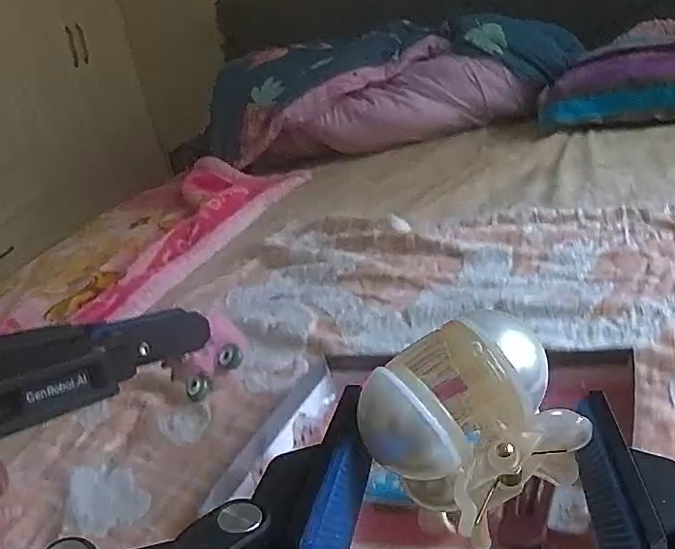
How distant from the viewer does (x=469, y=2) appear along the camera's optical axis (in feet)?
6.518

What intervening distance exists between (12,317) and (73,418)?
1.840 ft

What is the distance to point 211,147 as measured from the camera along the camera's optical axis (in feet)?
5.470

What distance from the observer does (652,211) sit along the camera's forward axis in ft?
2.331

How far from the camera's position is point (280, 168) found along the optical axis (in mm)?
1618

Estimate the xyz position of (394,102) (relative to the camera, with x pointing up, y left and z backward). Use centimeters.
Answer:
(43.0, -13.3, -144.7)

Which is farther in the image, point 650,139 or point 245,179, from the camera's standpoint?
point 245,179

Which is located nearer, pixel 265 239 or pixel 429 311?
pixel 429 311

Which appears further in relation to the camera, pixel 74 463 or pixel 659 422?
pixel 74 463

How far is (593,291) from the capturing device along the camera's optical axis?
60.7 cm

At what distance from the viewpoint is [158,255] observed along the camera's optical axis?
1.141m

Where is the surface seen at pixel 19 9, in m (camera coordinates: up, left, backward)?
(1.191, 1.576, -2.329)

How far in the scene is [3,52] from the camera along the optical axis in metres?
2.281

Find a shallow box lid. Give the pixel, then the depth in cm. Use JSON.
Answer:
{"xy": [286, 418], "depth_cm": 53.1}

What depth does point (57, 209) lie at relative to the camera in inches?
101.87

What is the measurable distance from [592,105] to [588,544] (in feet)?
3.488

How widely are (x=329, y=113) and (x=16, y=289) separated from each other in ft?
3.004

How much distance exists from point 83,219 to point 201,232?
181.9cm
